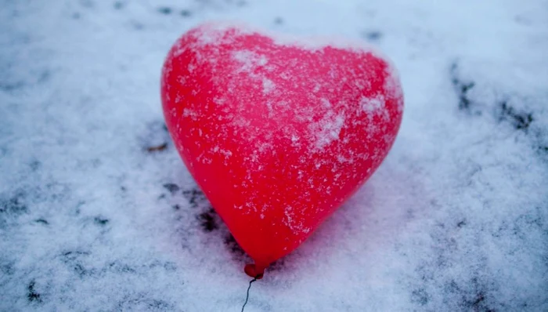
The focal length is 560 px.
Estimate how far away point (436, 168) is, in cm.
69.7
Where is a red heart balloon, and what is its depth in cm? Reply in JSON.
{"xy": [276, 129], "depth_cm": 55.1}
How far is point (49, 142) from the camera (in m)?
0.70
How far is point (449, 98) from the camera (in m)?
0.77
